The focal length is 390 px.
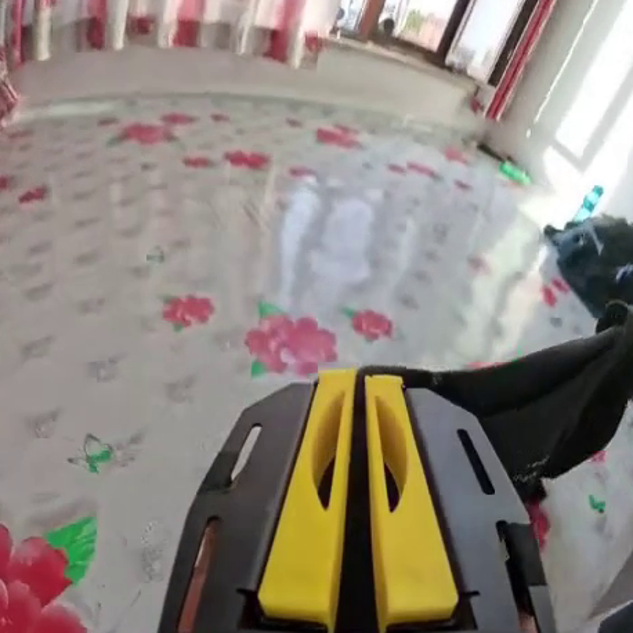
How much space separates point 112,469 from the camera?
42.9 cm

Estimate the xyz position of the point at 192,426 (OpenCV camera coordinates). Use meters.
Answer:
(-0.171, 0.144, 0.502)

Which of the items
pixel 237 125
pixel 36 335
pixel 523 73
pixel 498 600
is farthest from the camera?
pixel 523 73

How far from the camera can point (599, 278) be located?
1.083 metres

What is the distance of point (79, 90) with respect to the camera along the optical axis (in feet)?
4.465

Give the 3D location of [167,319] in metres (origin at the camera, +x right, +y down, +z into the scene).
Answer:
(-0.253, 0.001, 0.642)

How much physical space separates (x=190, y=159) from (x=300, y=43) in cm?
92.2

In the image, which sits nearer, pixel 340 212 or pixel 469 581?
pixel 469 581

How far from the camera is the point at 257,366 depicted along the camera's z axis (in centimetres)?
60.7

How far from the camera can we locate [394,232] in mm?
1068

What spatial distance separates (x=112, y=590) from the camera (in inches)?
12.59

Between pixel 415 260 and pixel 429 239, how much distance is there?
0.523 ft

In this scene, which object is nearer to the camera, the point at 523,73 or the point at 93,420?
the point at 93,420

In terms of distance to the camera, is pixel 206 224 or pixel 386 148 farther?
pixel 386 148

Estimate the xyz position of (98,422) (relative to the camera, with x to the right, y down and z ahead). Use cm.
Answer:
(-30.0, 13.3, 47.2)

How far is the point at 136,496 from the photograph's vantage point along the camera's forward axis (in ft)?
1.345

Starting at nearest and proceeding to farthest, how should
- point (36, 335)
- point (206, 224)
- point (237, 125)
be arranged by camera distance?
point (36, 335) → point (206, 224) → point (237, 125)

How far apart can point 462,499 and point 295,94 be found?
2137 mm

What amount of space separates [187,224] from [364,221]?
47.5cm

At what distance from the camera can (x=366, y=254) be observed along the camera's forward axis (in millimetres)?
936

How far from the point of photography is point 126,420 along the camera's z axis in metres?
0.484

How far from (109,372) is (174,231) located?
0.410 metres

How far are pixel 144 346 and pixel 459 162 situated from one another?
1931 mm
